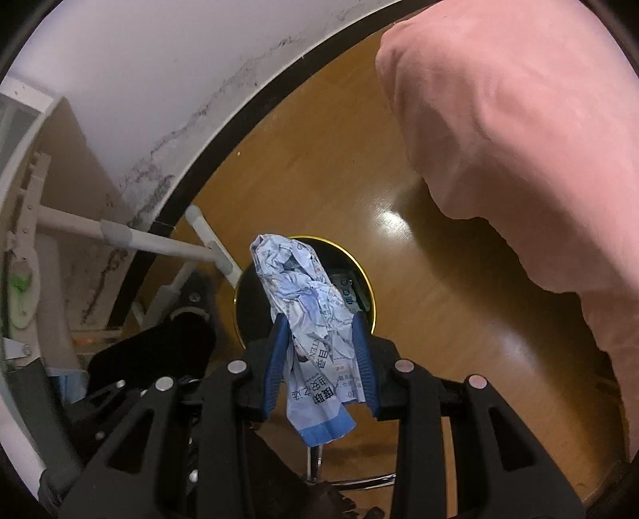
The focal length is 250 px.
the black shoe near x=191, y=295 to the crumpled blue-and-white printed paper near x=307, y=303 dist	68.2 cm
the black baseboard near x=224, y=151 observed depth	79.3 cm
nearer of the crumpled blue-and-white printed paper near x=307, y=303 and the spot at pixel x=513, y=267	The crumpled blue-and-white printed paper near x=307, y=303
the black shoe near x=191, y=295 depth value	69.2 cm
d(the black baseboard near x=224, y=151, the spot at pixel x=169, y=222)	35.2 cm
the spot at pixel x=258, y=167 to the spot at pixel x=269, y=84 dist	32.2 cm
